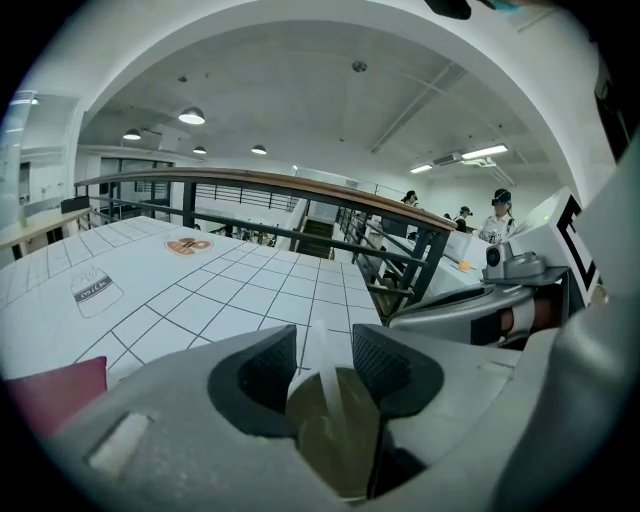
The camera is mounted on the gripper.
### Depth reading at the point at (201, 308) in centimetres? Answer in JSON.
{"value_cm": 18.3}

### Distance of the point at (385, 339) from camera < 13 cm? Answer in JSON.
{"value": true}

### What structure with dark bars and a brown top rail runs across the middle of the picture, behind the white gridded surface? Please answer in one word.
Railing

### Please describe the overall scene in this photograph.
The photograph shows a bright indoor space with white walls and a white ceiling fitted with several lamps, seen through a wide-angle lens. In the foreground, a grey gripper with dark jaws extends over a white surface marked with a black grid. Beyond it, there is a railing with dark bars, and several people wearing dark headgear are visible on the right.

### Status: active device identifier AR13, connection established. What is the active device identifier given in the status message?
The active device identifier is AR13.

### Okay, how far behind the tabletop at pixel (201, 301) does the point at (291, 135) sit in centimetres? Answer in JSON.
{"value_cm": 381.0}

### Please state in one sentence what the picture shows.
The picture shows a wide-angle view from a grey gripper over a white gridded surface in a bright room, with a railing and several people in the background.

